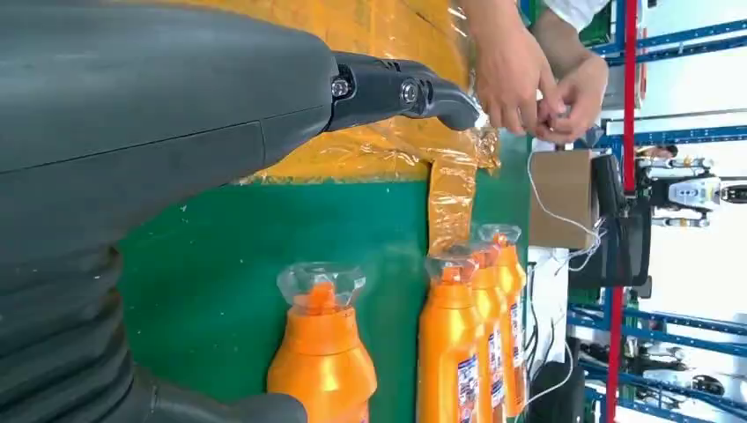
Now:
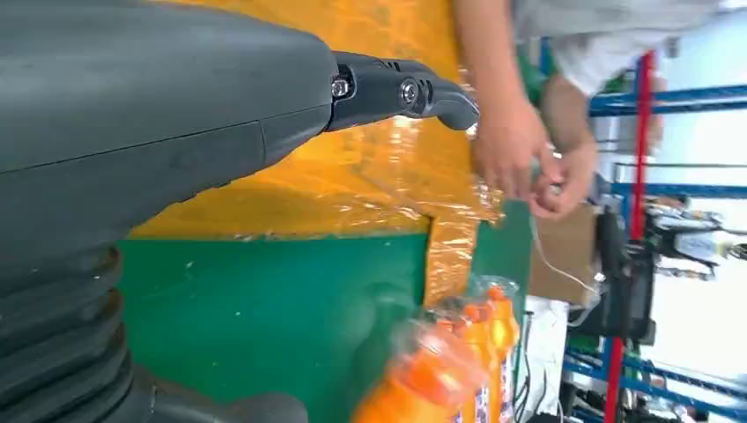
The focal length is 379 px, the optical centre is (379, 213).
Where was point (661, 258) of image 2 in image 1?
[654, 209]
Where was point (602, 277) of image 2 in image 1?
[601, 221]
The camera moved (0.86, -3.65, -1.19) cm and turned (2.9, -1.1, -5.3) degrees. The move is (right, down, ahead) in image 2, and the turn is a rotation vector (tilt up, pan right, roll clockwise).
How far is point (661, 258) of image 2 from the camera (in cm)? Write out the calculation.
In image 1: (654, 209)
Lens distortion: small
With the camera's turn undone = (654, 209) rotated by (-2.9, 1.1, 5.3) degrees = (664, 254)
Parallax in y = 254 - 258 = -4 px, too small to triangulate
Depth by eye ≈ 325.7 cm
